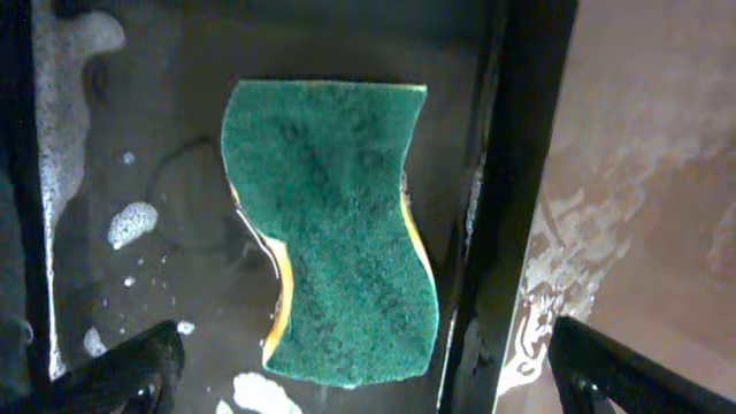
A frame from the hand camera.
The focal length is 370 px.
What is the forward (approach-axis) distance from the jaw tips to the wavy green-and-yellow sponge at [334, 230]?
~46mm

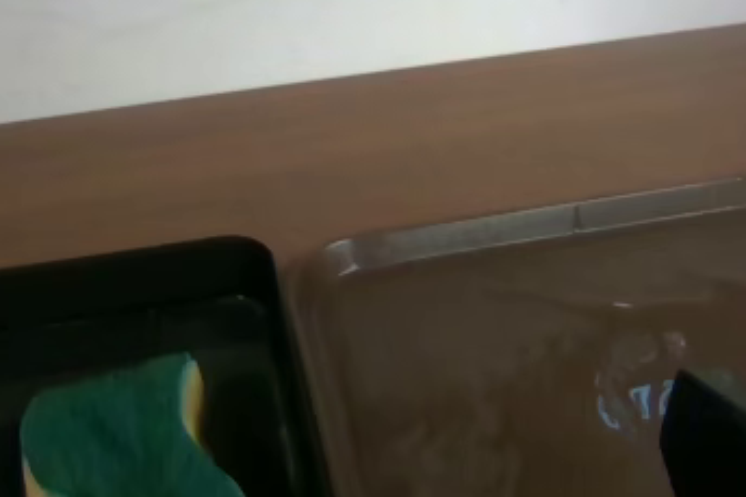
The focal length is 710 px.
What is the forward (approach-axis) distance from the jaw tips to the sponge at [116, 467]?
~108mm

